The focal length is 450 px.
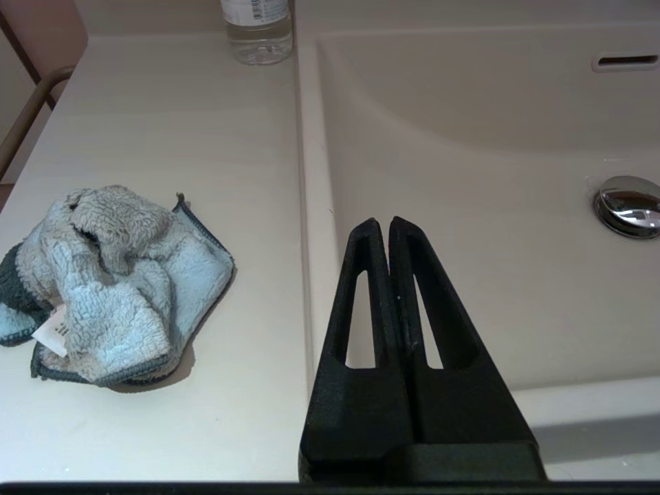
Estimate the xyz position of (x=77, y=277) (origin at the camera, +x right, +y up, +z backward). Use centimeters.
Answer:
(-12.5, -1.5, -22.5)

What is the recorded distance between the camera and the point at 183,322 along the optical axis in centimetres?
26.1

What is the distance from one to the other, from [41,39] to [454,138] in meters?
0.47

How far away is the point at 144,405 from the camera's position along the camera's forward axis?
24.5 centimetres

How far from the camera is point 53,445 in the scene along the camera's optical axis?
231mm

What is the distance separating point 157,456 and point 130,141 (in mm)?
271

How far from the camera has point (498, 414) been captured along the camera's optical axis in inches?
2.89

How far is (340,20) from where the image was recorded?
408 millimetres

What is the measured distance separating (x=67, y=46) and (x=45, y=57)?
0.04 metres

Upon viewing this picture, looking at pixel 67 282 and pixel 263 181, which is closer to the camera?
pixel 67 282

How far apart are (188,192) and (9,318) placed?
145 mm

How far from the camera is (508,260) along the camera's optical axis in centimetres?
34.7

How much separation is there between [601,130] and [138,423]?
1.550ft

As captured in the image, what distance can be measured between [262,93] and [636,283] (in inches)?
14.41

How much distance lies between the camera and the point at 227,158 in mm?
379

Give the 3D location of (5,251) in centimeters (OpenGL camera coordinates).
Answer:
(-22.6, -0.3, -31.7)

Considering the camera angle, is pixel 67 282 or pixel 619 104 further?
pixel 619 104

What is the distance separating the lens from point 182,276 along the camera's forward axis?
0.28m

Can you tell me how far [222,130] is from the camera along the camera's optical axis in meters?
0.40

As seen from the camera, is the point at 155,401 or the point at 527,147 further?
the point at 527,147

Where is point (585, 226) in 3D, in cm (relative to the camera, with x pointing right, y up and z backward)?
(21.8, 1.8, -37.3)
